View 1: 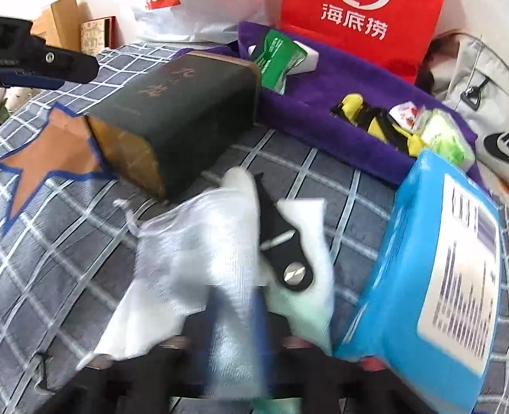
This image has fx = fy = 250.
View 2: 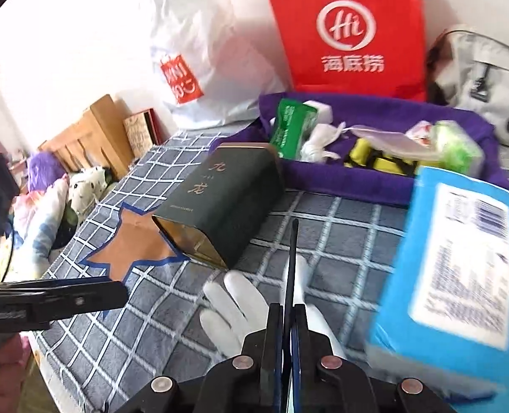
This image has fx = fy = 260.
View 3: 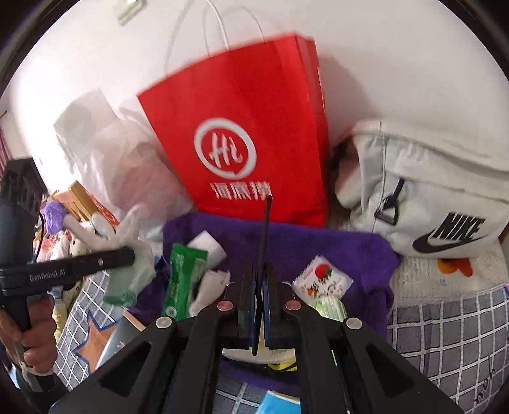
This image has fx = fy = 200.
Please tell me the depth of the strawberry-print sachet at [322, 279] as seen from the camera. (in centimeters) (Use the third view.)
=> approx. 23 cm
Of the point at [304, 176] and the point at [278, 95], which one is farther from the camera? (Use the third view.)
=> the point at [304, 176]
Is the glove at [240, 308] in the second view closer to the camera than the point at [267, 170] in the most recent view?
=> yes
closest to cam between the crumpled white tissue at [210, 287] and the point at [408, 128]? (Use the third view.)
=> the point at [408, 128]
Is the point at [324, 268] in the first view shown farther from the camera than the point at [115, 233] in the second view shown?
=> no
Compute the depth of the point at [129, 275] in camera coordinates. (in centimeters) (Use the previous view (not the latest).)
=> approx. 27 cm
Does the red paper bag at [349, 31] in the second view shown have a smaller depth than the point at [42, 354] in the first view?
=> no
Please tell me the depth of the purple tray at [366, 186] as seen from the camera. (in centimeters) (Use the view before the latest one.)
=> approx. 23 cm
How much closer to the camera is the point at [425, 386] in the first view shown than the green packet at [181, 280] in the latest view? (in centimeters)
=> 19 cm
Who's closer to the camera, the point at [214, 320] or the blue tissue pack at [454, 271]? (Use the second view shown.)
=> the blue tissue pack at [454, 271]
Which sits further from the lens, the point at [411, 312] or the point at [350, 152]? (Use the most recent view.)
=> the point at [350, 152]
